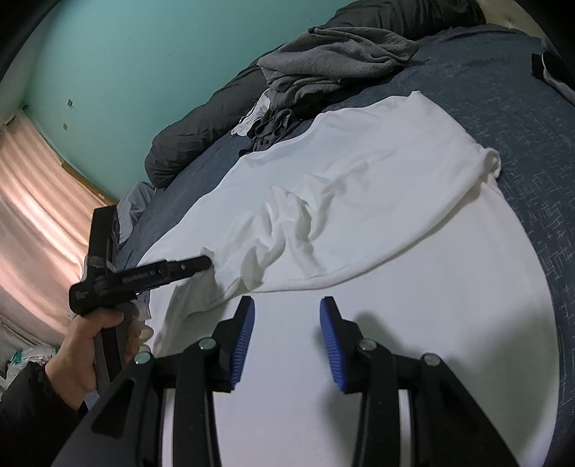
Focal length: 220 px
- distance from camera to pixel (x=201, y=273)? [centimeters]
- About 22.7 cm from the camera.
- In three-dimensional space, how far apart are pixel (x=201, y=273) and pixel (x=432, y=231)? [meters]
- My estimate is 0.219 m.
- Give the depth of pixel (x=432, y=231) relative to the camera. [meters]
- Roughly 0.118 m from the viewpoint.
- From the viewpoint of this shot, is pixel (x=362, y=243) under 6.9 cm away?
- no
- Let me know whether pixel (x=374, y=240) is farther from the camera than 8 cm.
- yes
